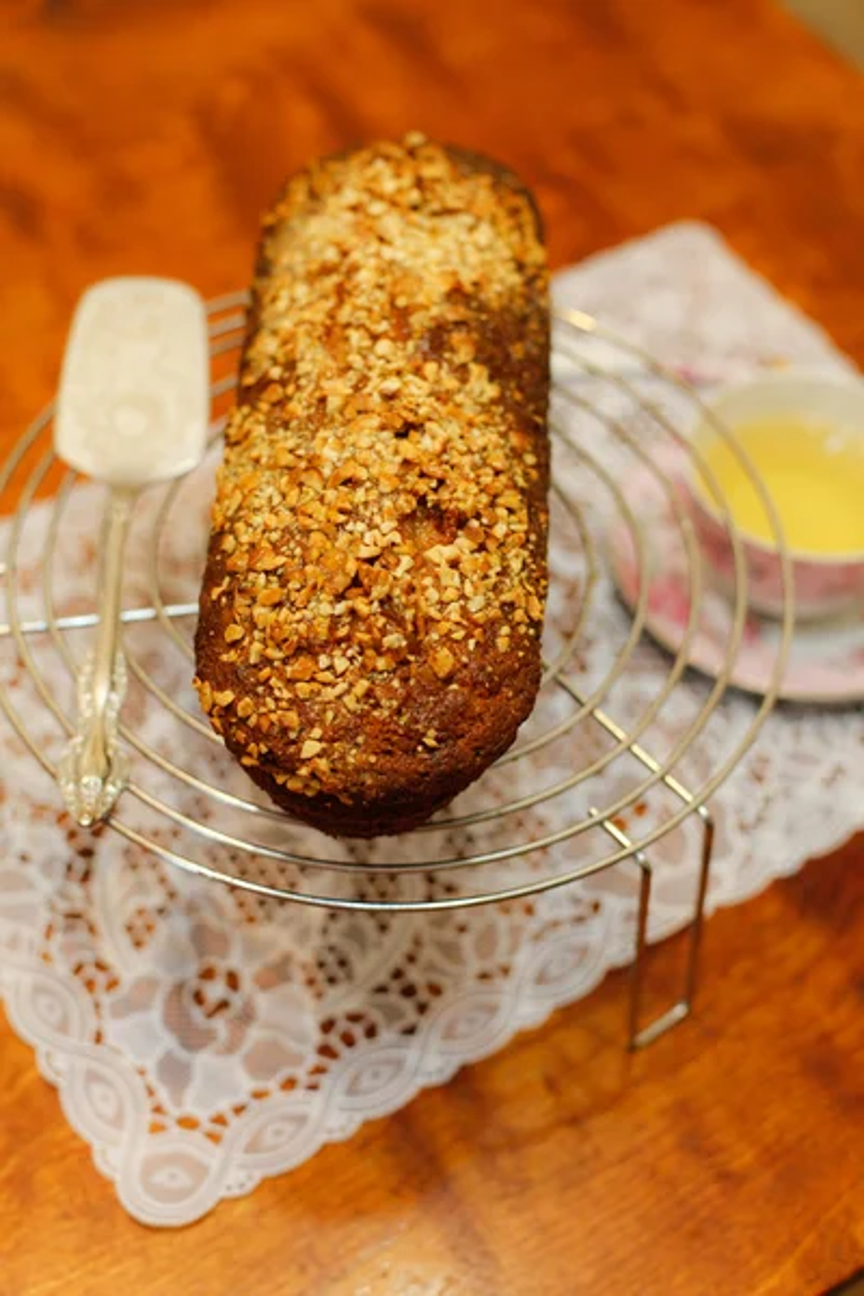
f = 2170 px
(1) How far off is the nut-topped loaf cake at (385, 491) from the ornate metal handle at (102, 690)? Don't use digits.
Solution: One hundred nine millimetres.
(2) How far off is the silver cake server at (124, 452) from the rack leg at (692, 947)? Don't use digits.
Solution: Two hundred sixty-one millimetres.
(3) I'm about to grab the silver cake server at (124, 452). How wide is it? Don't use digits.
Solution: Forty-eight millimetres.
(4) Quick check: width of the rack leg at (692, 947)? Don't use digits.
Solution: Twenty-two millimetres.
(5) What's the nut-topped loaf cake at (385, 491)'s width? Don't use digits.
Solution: One hundred two millimetres.
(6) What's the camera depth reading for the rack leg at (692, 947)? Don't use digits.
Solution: Seven hundred thirty millimetres.
